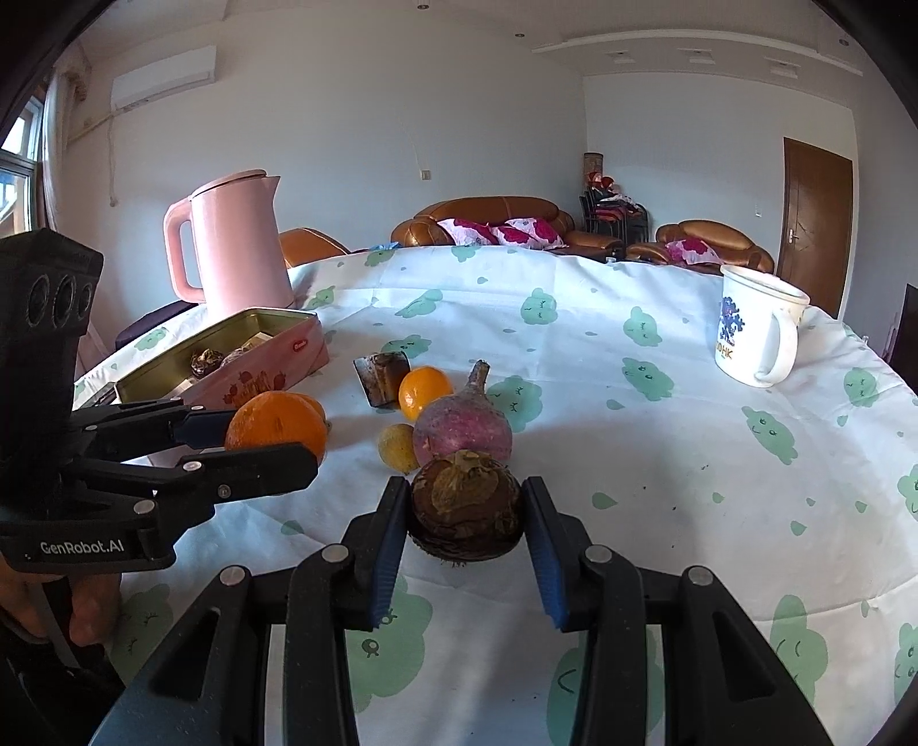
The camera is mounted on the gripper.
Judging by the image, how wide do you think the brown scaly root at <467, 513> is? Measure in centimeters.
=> 3.5cm
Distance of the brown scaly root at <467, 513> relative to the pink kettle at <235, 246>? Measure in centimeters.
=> 46.5cm
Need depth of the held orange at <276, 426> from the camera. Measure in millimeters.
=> 125mm
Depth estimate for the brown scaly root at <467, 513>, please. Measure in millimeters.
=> 100mm
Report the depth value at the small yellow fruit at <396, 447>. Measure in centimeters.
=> 18.3cm
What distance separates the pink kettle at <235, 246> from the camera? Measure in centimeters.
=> 36.5cm
